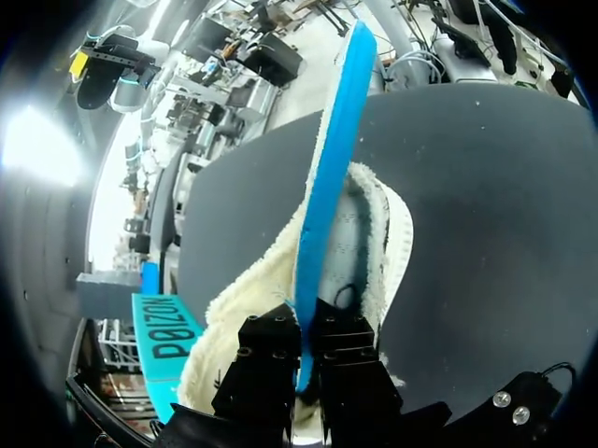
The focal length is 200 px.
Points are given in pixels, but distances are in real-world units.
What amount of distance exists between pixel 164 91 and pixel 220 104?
2.148 ft

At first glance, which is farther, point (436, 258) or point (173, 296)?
point (173, 296)

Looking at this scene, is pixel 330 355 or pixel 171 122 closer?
pixel 330 355

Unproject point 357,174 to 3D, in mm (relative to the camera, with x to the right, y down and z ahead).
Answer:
(33, -35, 117)

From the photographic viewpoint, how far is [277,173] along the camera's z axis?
0.25 meters

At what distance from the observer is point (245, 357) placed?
0.06 m

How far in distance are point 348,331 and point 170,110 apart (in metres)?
4.12

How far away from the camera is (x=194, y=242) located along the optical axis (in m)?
0.43

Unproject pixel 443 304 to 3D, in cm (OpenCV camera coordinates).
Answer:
(9.8, 5.3, 10.8)

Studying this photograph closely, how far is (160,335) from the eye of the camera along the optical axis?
0.838 feet

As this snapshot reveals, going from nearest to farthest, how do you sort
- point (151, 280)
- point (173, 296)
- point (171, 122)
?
point (173, 296), point (151, 280), point (171, 122)

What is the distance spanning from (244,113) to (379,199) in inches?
75.20

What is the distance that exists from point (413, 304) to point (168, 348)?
358mm

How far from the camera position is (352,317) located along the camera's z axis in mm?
87

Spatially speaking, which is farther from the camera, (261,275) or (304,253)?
(261,275)

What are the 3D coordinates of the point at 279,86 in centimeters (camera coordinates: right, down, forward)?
(-27.3, -155.5, 171.9)

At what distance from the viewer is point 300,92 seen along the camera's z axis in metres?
1.48

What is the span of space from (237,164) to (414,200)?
12.12 inches

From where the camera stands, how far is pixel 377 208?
10.3 cm

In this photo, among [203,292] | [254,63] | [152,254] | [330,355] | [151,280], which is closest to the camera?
[330,355]

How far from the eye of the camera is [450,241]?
11.3 centimetres

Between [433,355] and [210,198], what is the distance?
1.496ft

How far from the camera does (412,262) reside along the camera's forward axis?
0.13m
